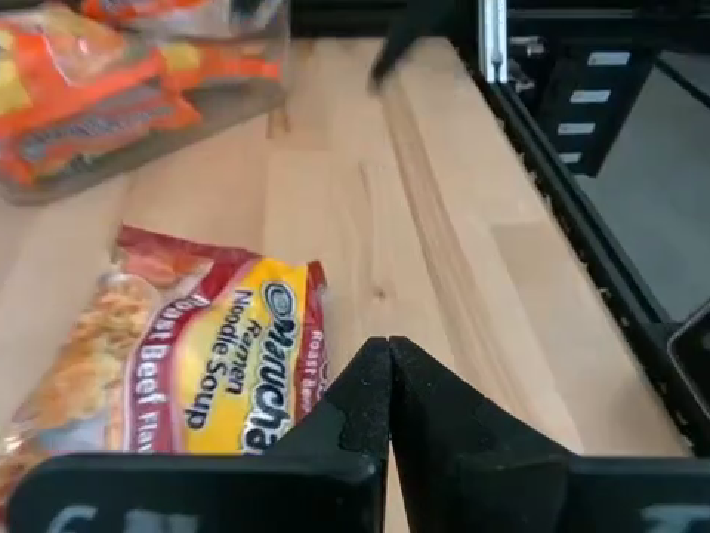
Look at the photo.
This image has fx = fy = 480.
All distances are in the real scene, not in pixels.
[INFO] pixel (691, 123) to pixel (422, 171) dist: 92.2 inches
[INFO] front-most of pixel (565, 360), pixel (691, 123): pixel (565, 360)
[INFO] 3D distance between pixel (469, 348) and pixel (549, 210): 5.4 inches
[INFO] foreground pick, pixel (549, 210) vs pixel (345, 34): pixel (549, 210)
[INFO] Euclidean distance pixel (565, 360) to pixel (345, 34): 16.2 inches
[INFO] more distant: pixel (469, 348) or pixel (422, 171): pixel (422, 171)
